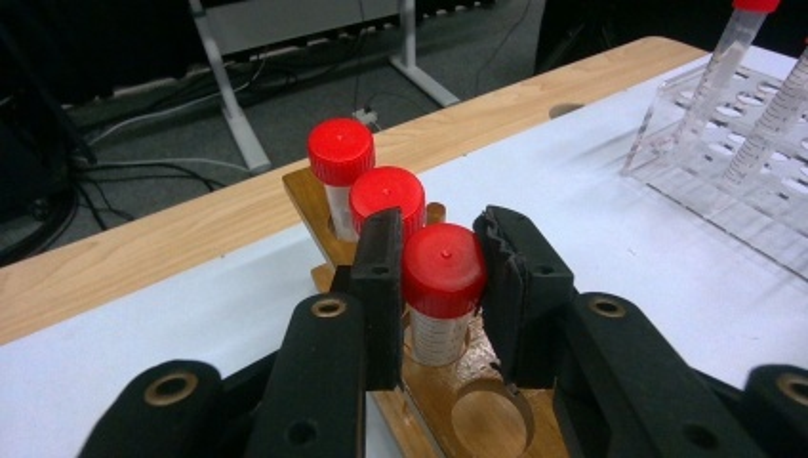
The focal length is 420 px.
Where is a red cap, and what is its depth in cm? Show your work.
Location: (340, 138)
Endpoints: (341, 119), (341, 186)
Size in pixels = 186 − 119 = 67 px
True size ≈ 2.2 cm
Depth = focal length × true size ÷ size in pixels = 420 × 2.2 ÷ 67 = 13.8 cm
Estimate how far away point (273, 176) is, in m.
0.364
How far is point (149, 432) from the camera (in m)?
0.050
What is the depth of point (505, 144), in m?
0.352
